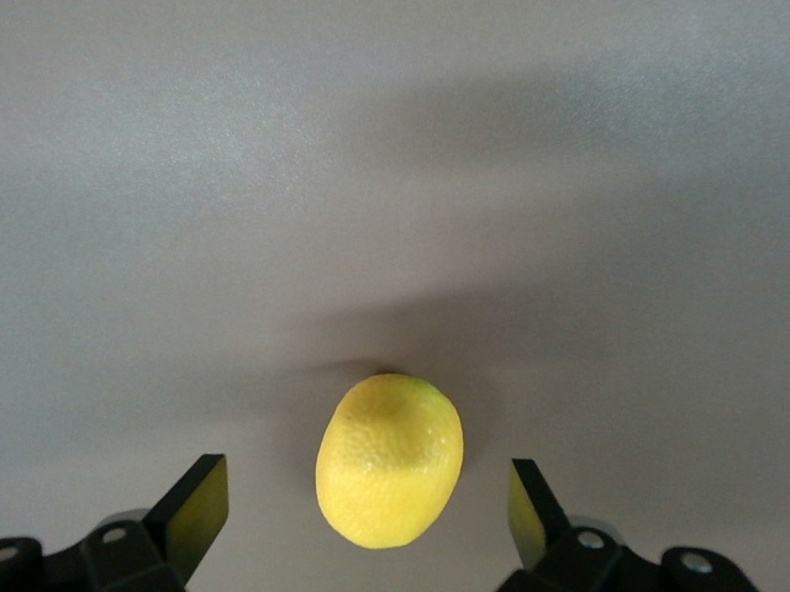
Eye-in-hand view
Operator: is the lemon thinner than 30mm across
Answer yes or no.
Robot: No
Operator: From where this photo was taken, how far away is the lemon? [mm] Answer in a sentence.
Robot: The depth of the lemon is 185mm.
